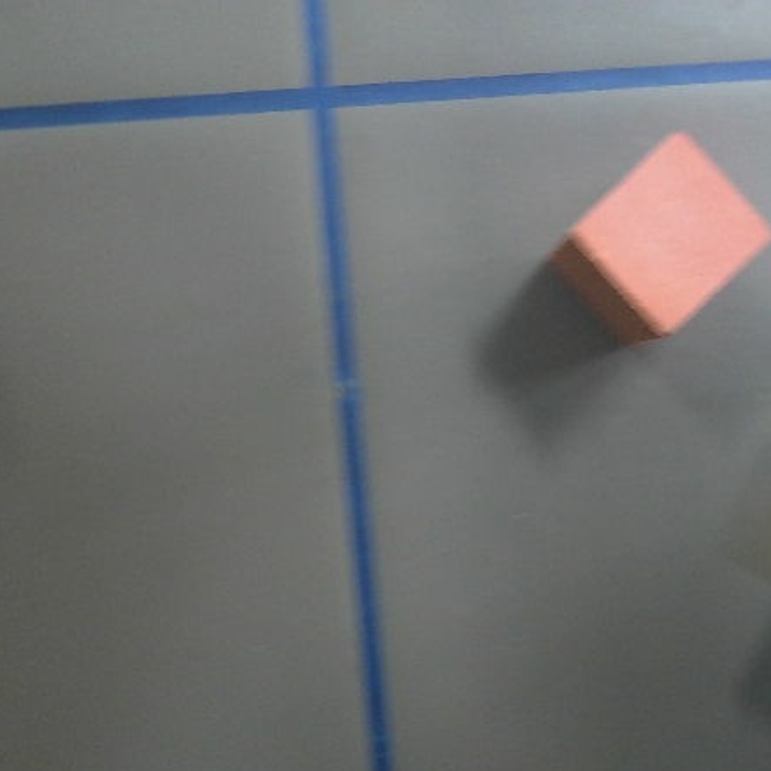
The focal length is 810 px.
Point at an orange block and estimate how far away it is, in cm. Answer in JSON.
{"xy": [672, 230], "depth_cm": 33.3}
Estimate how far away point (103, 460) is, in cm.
36.2
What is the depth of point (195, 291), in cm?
36.6
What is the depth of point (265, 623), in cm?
37.1
